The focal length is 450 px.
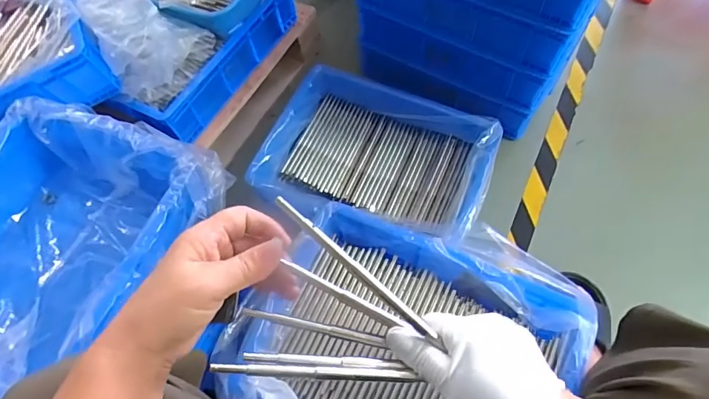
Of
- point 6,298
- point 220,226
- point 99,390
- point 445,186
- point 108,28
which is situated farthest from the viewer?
point 445,186

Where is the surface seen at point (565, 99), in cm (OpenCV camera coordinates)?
(49.8, -23.7, 106.3)

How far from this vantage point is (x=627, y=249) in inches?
47.30

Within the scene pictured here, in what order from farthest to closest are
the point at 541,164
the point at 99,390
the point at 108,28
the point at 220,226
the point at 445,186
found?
the point at 541,164, the point at 445,186, the point at 108,28, the point at 220,226, the point at 99,390

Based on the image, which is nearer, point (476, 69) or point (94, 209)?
point (94, 209)

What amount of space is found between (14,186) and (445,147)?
0.755 metres

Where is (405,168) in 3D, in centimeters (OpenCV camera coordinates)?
(10.5, -6.4, 93.2)

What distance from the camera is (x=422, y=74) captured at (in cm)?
100.2

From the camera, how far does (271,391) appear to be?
600mm

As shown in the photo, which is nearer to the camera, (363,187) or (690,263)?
(363,187)

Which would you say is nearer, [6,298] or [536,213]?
[6,298]

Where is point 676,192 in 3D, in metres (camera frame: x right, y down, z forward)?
(0.825, -0.018, 1.155)

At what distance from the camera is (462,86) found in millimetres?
931

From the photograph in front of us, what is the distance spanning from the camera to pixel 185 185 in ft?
1.983

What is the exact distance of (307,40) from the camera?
108.9 centimetres

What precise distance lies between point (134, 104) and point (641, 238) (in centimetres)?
122.0

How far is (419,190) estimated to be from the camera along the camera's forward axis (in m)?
0.892

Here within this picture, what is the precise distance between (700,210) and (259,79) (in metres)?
1.029

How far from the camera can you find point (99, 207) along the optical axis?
71.6 centimetres

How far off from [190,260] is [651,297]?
116.5 cm

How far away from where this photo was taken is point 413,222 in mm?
862

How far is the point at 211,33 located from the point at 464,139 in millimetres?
530

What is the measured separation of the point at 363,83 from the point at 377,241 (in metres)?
0.434
